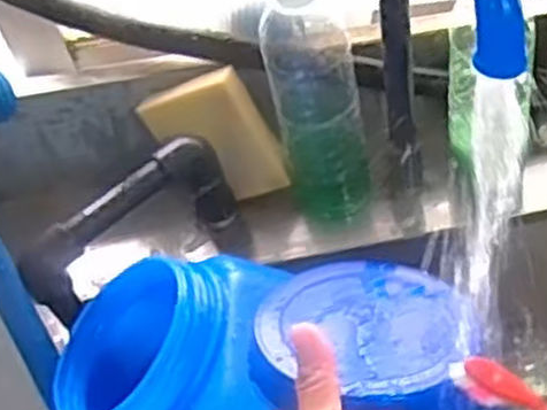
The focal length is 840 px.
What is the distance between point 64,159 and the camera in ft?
2.436

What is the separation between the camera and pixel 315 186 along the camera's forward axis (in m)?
0.674

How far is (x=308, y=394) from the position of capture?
0.392m

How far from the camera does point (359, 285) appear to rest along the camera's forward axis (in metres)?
0.480

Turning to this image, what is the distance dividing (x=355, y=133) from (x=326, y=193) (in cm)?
6.5

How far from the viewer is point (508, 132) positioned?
1.022ft

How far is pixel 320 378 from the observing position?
392mm

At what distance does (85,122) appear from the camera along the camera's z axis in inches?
28.48

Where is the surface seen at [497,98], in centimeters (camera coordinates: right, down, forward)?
(8.4, -4.0, 30.7)

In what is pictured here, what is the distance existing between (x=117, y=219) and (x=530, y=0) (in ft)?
1.043

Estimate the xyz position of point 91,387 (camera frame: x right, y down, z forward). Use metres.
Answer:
(-0.109, 0.117, 0.587)

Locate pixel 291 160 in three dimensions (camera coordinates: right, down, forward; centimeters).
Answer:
(1.8, -3.4, 66.2)

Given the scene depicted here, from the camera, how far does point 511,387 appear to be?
0.377 m

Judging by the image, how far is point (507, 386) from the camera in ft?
1.232
